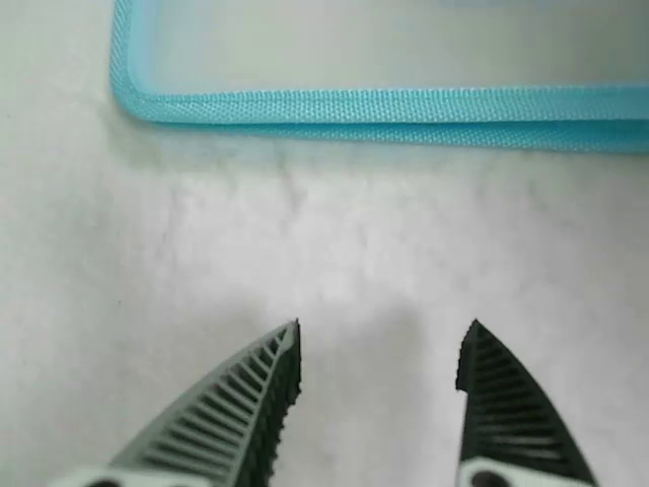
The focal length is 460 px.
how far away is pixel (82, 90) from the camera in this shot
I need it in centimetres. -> roughly 19.3 cm
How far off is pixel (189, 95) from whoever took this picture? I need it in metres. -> roughly 0.171 m
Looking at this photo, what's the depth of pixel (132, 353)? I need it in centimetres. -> roughly 16.0 cm
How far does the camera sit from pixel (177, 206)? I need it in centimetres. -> roughly 17.1 cm
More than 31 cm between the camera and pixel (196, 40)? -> no
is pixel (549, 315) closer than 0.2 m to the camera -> yes
